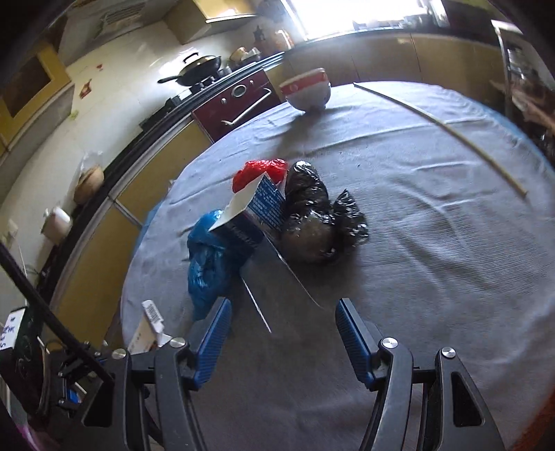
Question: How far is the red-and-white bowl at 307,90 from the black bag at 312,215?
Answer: approx. 0.371 meters

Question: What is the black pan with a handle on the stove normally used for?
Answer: It is normally used for cooking food, such as frying or stir-frying.

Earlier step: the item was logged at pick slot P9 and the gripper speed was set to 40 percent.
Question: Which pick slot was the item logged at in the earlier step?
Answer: Pick slot P9

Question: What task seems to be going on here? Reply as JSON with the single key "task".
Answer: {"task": "picking up or sorting the bagged items and carton on the table"}

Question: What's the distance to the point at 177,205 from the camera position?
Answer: approx. 0.448 meters

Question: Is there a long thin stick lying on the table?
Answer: Yes, a long thin stick lies on the table.

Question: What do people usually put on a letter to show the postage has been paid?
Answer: A stamp

